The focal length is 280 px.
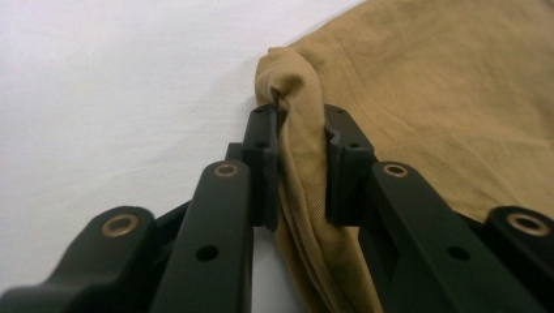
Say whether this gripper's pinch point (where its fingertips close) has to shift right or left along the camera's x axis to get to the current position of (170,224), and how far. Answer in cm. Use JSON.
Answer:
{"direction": "left", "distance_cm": 2.9}

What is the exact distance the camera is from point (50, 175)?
94 mm

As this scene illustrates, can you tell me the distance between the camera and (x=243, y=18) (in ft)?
0.433

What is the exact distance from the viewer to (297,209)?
0.259ft

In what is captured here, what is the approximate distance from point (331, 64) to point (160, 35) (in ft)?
0.244

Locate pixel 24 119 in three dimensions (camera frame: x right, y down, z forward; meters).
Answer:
(-0.089, -0.013, 0.099)

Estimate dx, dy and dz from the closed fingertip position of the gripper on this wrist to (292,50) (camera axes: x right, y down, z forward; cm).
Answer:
(0.1, -3.3, -0.7)

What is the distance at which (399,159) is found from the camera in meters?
0.094

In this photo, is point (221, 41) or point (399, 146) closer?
point (399, 146)

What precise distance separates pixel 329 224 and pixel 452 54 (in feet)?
0.293

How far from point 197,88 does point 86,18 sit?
2.23 inches

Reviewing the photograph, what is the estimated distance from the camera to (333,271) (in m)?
0.077

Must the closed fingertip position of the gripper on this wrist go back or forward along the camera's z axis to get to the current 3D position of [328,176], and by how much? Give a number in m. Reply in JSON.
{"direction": "back", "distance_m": 0.026}

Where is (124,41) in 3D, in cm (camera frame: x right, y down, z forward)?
(-6.3, -4.8, 11.7)

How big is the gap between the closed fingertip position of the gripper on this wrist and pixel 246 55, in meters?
0.047

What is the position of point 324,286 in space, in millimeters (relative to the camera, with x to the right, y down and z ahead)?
(13, 35, 77)

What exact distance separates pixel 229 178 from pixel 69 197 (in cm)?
6.3

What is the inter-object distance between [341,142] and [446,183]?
4.1 cm

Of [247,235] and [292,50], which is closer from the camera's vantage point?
[247,235]

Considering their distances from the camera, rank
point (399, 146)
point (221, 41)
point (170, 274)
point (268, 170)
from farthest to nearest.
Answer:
point (221, 41), point (399, 146), point (268, 170), point (170, 274)

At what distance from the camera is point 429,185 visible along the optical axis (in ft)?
0.216

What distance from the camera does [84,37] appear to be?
4.52 inches

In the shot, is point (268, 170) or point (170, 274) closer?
point (170, 274)

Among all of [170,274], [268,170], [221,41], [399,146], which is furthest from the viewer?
[221,41]

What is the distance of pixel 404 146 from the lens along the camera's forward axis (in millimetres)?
96

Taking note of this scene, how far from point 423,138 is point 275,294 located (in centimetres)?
7.2

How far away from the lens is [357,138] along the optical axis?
7.8cm
